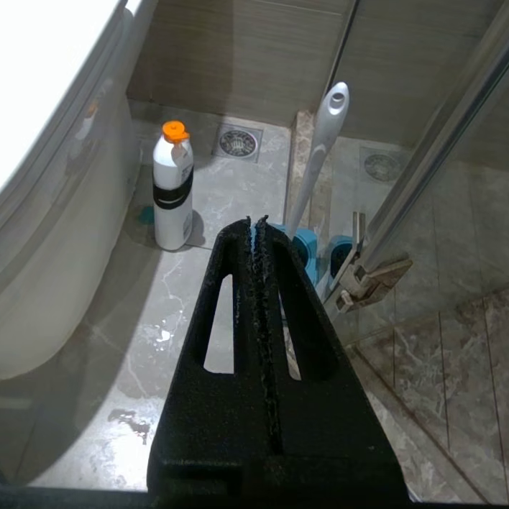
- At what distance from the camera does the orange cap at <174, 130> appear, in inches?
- 23.1 in
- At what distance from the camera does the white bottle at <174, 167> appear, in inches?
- 24.1 in
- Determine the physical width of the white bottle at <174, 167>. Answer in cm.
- 5.4 cm
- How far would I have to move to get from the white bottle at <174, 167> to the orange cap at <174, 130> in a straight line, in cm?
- 5.0 cm
